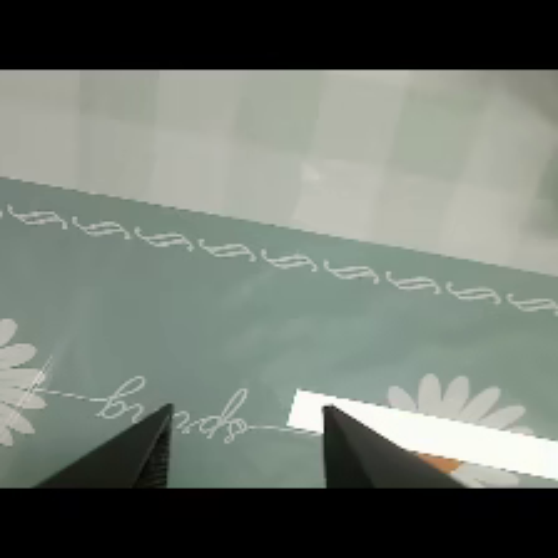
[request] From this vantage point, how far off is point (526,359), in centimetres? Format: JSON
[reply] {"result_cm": 34.3}
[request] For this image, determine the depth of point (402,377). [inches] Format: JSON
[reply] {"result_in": 13.7}
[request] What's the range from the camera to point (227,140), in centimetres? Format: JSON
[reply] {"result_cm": 29.8}
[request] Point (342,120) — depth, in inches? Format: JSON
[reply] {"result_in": 11.4}
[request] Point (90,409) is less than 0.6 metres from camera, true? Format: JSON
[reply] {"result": true}
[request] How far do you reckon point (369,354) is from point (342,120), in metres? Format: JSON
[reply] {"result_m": 0.137}
